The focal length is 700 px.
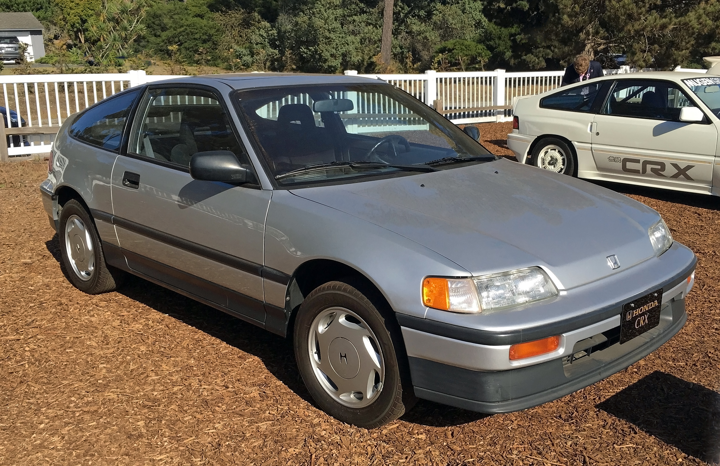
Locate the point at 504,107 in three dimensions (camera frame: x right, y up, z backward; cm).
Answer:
(362, 314, -1764)

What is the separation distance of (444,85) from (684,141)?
31.8 ft

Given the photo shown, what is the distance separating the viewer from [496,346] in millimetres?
2830

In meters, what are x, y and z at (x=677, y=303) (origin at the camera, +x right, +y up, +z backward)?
(1.63, -0.36, -3.63)

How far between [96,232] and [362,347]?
273 cm

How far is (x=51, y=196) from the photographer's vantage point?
5.54 m

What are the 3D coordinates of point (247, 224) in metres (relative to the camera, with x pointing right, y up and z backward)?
(-0.60, 0.04, -3.75)

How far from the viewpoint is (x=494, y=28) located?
147 ft

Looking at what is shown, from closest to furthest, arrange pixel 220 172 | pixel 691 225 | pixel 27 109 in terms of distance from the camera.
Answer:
1. pixel 220 172
2. pixel 691 225
3. pixel 27 109

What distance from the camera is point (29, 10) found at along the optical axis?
7125 centimetres

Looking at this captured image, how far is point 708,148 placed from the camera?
7.74 m

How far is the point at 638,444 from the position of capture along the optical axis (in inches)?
127

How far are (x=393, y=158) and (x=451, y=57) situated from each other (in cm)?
4057

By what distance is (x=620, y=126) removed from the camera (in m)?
8.54

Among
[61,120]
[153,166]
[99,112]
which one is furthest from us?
[61,120]

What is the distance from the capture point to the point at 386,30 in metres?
35.3

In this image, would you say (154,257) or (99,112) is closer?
(154,257)

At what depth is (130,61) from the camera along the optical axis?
127ft

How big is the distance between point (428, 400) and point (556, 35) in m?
30.3

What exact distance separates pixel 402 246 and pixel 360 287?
301 mm

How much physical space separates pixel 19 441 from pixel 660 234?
3435 millimetres

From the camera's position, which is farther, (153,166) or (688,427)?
(153,166)

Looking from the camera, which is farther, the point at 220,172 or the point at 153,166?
the point at 153,166
